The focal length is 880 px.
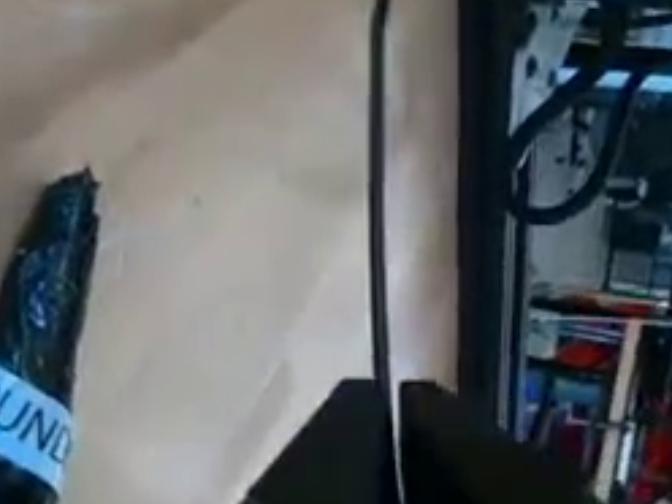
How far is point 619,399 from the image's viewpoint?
337.1 centimetres

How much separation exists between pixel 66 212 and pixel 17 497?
38 millimetres

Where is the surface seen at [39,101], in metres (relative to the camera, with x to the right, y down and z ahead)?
(-0.039, -0.020, 0.114)

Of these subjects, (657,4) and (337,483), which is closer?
(337,483)

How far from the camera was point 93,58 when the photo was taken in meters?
0.12

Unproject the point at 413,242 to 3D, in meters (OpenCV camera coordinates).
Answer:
(0.026, -0.003, 0.301)

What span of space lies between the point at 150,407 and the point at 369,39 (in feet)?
0.39

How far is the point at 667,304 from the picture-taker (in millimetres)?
3516

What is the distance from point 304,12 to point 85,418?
0.325 ft

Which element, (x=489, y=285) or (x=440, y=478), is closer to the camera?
(x=440, y=478)

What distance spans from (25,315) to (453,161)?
242 millimetres

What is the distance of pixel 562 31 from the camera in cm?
33.1

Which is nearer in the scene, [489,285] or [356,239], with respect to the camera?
[356,239]

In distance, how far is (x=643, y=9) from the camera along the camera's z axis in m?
0.32

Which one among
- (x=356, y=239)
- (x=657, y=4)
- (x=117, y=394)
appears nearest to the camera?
(x=117, y=394)

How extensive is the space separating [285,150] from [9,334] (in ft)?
0.30

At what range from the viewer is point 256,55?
0.17 metres

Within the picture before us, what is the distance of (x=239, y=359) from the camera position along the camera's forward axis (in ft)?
0.61

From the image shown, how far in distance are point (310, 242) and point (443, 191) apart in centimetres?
12.5

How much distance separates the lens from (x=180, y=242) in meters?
0.15

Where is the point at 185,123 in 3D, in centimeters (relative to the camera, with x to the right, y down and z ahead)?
(-2.6, -2.2, 15.1)

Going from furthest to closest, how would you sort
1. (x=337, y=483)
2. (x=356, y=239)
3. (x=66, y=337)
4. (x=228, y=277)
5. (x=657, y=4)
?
(x=657, y=4), (x=356, y=239), (x=228, y=277), (x=66, y=337), (x=337, y=483)

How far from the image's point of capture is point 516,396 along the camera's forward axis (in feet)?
1.53
